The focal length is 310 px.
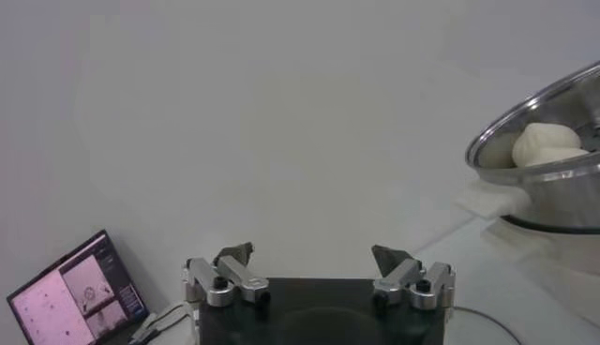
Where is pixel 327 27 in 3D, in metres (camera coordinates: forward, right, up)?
(0.635, 0.054, 0.302)

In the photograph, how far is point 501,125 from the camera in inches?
17.57

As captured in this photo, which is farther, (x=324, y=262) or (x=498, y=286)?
(x=324, y=262)

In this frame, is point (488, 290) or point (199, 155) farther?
point (199, 155)

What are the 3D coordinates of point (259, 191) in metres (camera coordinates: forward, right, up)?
(0.707, -0.097, -0.041)

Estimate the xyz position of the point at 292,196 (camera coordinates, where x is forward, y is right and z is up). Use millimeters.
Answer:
(703, -20, -51)

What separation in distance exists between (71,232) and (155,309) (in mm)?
282

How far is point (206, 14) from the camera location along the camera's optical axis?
2.127ft

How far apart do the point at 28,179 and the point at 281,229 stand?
2.073 feet

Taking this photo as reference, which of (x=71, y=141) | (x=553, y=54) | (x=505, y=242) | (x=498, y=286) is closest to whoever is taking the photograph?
(x=505, y=242)

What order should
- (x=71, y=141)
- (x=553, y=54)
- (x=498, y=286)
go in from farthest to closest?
(x=71, y=141) → (x=553, y=54) → (x=498, y=286)

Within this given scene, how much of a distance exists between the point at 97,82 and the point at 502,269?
0.892m

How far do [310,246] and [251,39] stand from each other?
475mm

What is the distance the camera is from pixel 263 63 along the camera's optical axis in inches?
25.86

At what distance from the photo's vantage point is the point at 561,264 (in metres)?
0.327

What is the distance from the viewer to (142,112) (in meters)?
0.695

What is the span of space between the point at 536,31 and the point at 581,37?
0.274 ft

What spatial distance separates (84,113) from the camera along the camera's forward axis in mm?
706

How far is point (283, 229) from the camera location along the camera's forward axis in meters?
0.719

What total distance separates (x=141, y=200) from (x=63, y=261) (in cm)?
24.5

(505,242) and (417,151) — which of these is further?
(417,151)

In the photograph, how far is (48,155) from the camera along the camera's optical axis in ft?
2.396

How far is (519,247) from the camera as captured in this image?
333 mm
